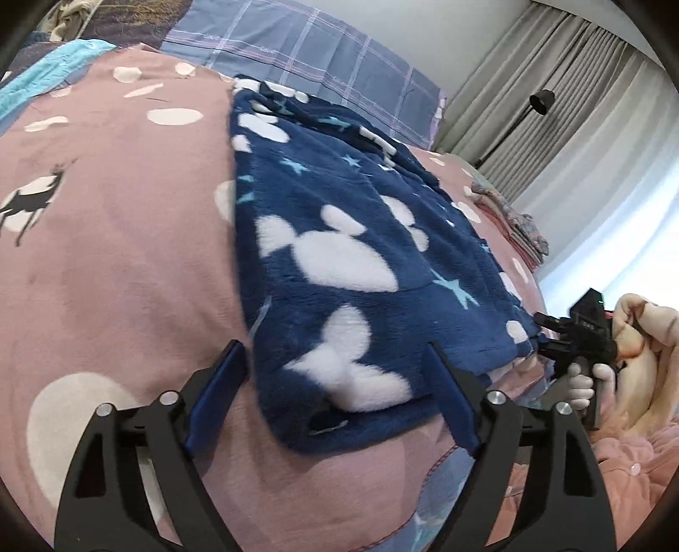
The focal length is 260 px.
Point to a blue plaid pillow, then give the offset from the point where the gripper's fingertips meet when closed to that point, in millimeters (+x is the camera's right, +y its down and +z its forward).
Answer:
(318, 55), offset (-67, -984, 696)

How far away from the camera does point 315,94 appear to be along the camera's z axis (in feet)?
2.94

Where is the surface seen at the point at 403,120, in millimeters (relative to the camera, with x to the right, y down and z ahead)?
(366, -819, 1166)

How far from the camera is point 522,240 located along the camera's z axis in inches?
23.24

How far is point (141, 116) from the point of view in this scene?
7.08 inches

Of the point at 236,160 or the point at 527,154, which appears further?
the point at 527,154

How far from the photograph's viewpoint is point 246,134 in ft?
0.67

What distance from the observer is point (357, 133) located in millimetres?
371

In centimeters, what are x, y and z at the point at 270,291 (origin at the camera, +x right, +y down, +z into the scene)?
(-2.8, 0.7, 11.0)

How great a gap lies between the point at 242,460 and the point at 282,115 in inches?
14.35

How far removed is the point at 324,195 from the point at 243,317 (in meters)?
0.10

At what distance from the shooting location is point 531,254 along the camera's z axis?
61.5cm

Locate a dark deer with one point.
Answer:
[33, 202]

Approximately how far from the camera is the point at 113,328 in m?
0.08

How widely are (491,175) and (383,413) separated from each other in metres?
1.59

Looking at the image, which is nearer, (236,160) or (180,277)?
(180,277)

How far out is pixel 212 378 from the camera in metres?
0.08

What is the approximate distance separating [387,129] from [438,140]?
0.65 metres

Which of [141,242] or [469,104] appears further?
[469,104]
